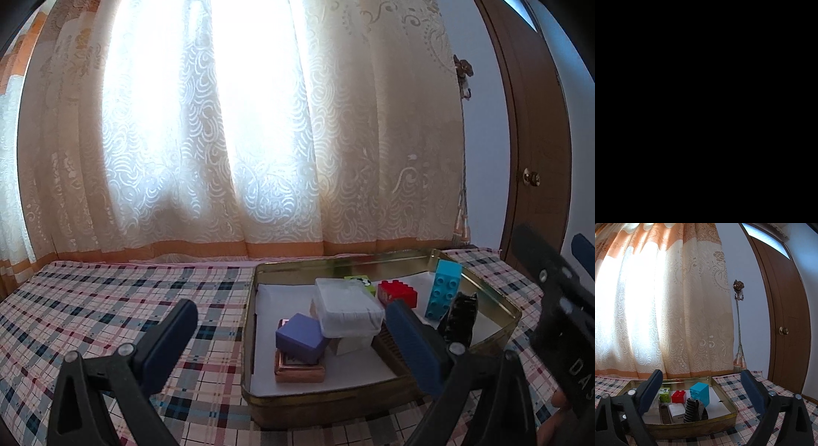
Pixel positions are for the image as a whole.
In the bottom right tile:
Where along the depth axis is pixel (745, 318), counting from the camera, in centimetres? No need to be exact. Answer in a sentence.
Pixel (745, 318) is at a depth of 55 centimetres.
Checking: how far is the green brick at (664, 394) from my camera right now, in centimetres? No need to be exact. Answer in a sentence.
The range from the camera to the green brick at (664, 394) is 23 centimetres.
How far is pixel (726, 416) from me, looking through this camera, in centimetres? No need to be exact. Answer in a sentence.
Seen from the camera, pixel (726, 416) lies at a depth of 14 centimetres.
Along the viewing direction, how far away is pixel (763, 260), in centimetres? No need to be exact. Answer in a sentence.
The z-distance from the camera to pixel (763, 260) is 62 centimetres.
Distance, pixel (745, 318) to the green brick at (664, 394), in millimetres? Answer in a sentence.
Pixel (745, 318) and the green brick at (664, 394) sit about 522 millimetres from each other.
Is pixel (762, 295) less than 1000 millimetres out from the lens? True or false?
true
